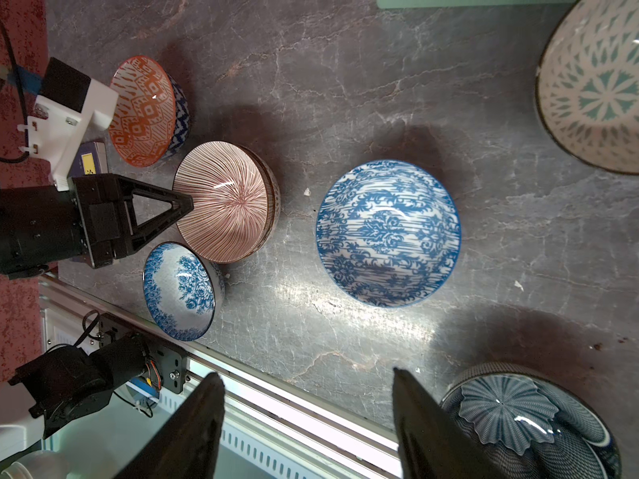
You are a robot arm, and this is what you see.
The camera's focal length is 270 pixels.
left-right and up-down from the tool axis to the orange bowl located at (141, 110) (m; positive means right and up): (-0.221, 0.066)
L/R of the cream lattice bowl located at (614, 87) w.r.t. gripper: right
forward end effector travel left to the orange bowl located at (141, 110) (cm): 32.9
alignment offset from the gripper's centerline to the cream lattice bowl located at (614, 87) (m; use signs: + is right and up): (0.234, 0.091)
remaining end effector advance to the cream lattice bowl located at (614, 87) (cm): 16.8
